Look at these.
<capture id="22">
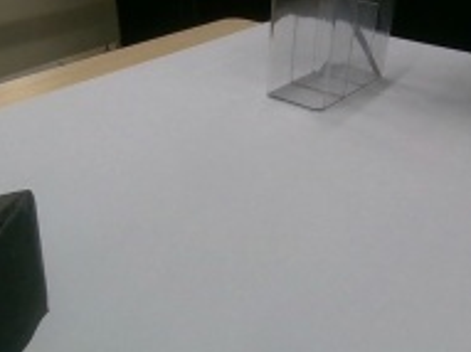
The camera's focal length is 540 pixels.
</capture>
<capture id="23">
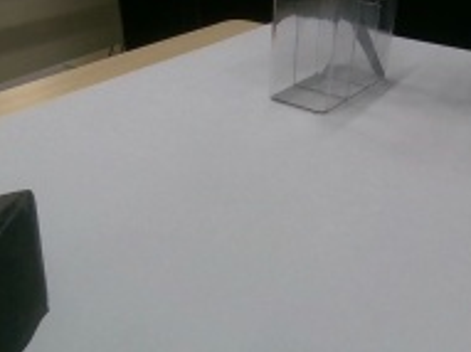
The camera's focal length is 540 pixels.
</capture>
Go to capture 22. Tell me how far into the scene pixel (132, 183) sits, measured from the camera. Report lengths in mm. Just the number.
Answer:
352
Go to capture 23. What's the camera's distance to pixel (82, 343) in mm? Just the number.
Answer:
242
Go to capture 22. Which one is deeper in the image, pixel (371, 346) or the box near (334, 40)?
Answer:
box near (334, 40)
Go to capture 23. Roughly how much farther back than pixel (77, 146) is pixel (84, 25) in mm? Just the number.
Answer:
1450
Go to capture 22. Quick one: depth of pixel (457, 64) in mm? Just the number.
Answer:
582
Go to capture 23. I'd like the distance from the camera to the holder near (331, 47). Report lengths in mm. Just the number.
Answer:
433
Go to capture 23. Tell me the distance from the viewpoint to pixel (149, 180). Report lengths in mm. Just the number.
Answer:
365
